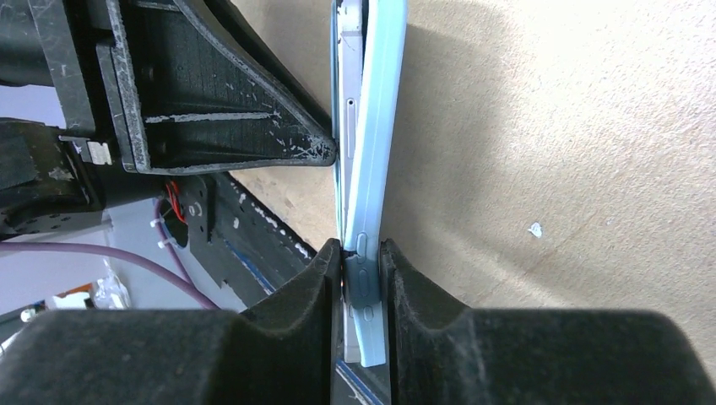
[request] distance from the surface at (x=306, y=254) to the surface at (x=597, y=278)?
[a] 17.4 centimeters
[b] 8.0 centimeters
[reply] a
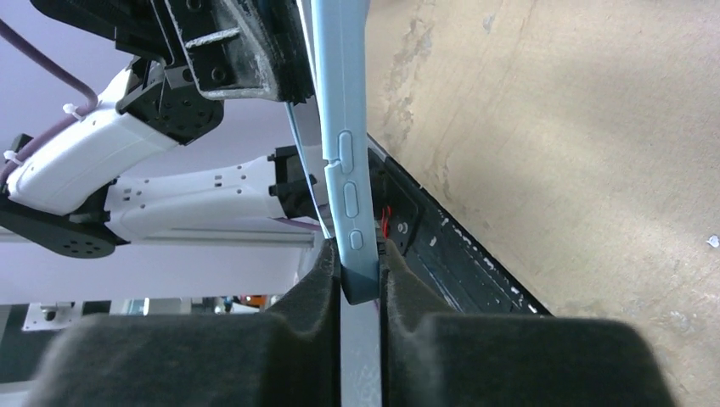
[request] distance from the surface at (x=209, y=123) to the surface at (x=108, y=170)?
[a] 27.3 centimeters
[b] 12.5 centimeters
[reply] b
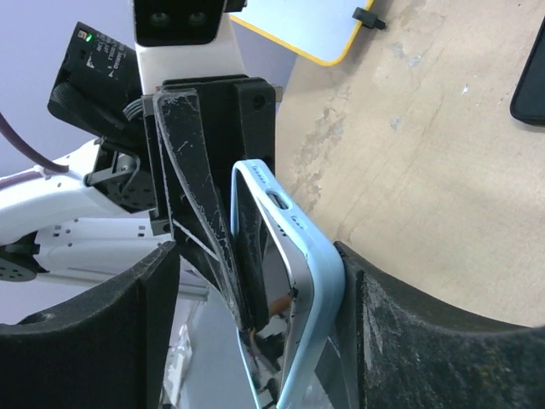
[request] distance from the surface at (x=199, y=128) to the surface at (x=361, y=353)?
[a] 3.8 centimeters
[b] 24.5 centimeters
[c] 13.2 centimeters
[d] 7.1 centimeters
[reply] c
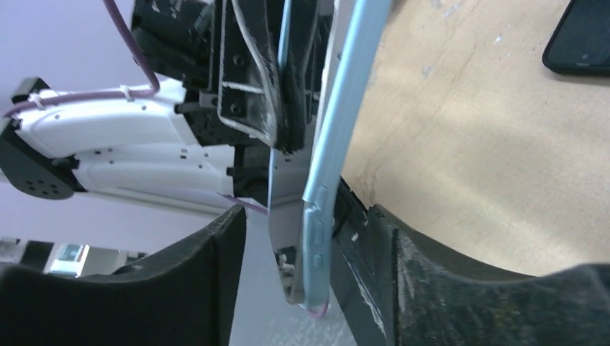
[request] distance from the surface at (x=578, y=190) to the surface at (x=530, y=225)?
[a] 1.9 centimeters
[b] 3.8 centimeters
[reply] b
